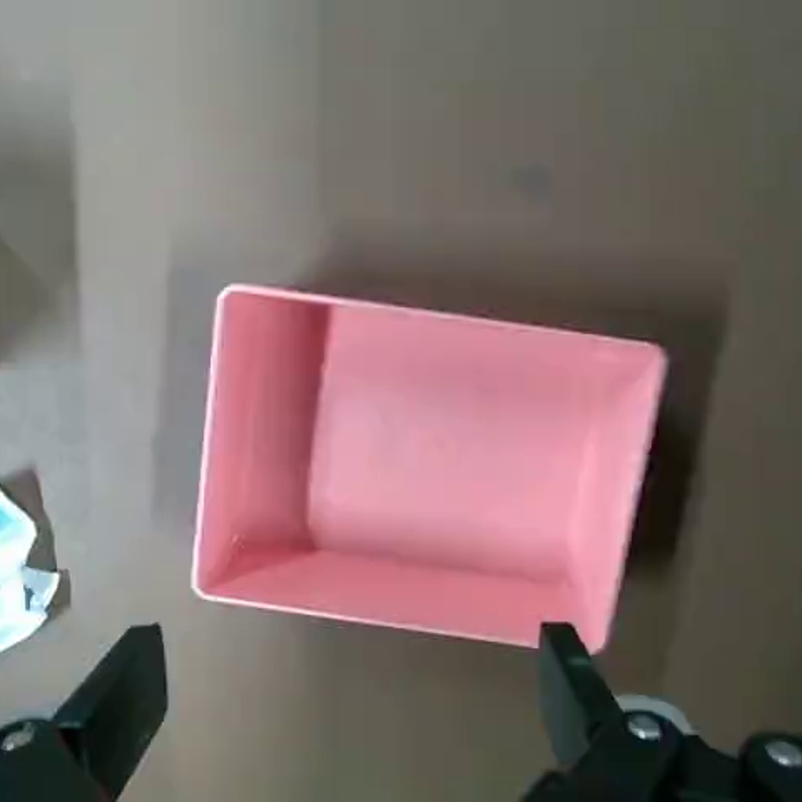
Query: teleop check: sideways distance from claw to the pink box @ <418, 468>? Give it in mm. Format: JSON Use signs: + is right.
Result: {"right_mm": 29}
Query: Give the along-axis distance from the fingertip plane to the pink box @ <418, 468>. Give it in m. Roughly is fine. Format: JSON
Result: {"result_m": 0.42}
